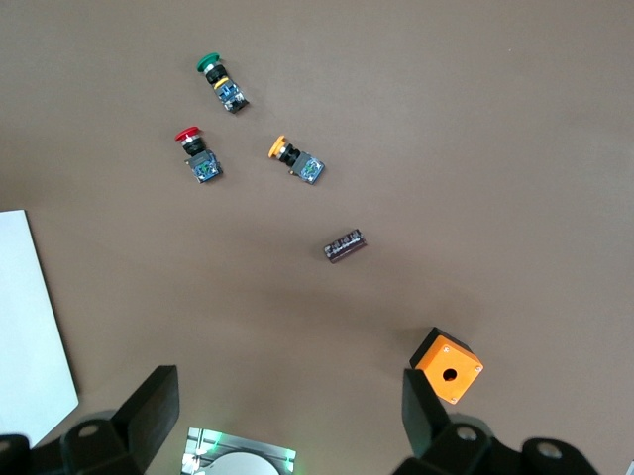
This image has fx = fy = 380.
**Question:** Depth estimate for the point at (504,287), please. A rough figure will do.
**Answer:** ~61 cm

**Question:** I need to know: is the point at (372,243) over 100 cm from the camera? Answer yes or no.
**Answer:** No

**Question:** Estimate the distance from the camera to the point at (135,75). A rough figure will do.
**Answer:** ~56 cm

**Question:** Estimate depth: the point at (452,149). A rough figure will do.
**Answer:** ~57 cm

**Question:** What's the depth to the point at (551,199)? A rough figure will do.
**Answer:** ~58 cm

**Question:** How far off is the point at (559,58) from whoever took this picture? A rough figure will do.
**Answer:** ~54 cm

**Question:** What's the length of the vector from the point at (452,149) to the point at (372,243)? A rough figure will do.
**Answer:** ~18 cm

